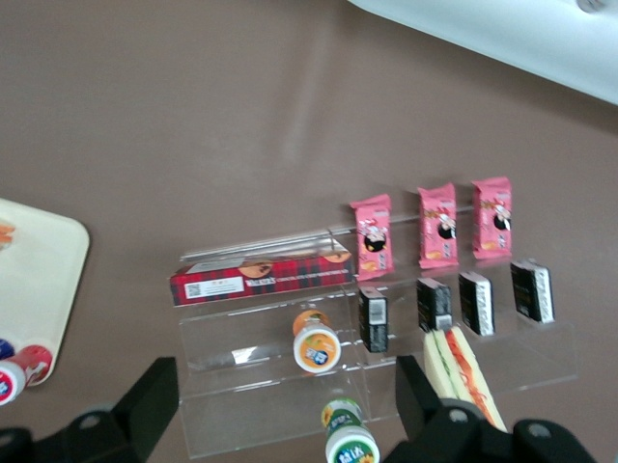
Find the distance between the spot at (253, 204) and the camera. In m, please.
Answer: Around 0.591 m
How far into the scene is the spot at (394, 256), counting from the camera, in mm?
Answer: Around 615 mm
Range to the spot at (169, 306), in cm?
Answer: Around 58.9 cm
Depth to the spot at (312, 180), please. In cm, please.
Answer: Around 59.7 cm
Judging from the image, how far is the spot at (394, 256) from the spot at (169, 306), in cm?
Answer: Around 37.2 cm
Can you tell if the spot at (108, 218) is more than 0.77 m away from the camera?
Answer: No
